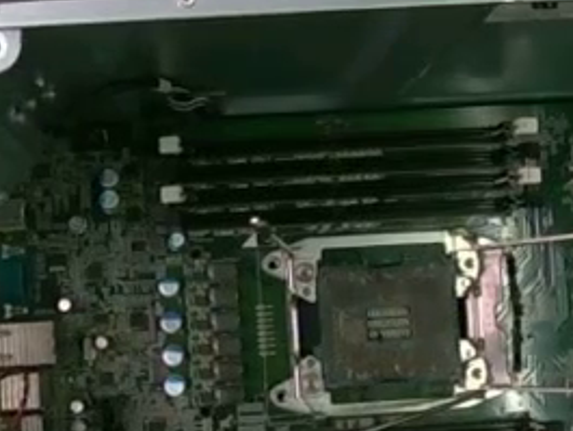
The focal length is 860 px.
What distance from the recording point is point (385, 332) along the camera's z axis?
1.199ft

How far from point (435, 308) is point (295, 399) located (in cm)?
7.1

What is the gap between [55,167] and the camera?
0.361 metres

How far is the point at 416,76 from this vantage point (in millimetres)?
340

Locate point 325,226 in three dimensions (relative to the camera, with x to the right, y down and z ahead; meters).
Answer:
(0.016, 0.005, 0.369)

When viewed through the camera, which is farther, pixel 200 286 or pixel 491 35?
pixel 200 286

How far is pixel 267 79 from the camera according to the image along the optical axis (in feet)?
1.070

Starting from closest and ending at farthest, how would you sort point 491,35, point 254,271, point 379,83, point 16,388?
point 491,35 → point 16,388 → point 379,83 → point 254,271

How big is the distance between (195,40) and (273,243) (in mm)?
129

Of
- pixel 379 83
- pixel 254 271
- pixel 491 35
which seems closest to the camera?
pixel 491 35

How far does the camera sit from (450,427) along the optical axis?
1.189 ft

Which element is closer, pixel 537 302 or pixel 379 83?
pixel 379 83

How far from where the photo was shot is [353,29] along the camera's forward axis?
25.9 cm

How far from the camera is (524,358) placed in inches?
14.68

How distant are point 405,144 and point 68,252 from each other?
0.151 m

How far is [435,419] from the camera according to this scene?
1.192 ft

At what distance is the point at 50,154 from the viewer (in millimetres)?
361

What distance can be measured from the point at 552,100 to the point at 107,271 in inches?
8.14

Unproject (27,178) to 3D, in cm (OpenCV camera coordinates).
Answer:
(-11.0, -1.6, 35.9)

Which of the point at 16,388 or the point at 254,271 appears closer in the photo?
the point at 16,388

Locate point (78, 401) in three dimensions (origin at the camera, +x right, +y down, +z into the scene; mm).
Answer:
(-84, 75, 338)

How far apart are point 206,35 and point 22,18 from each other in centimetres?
5.5

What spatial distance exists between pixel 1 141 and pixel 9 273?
0.323 feet
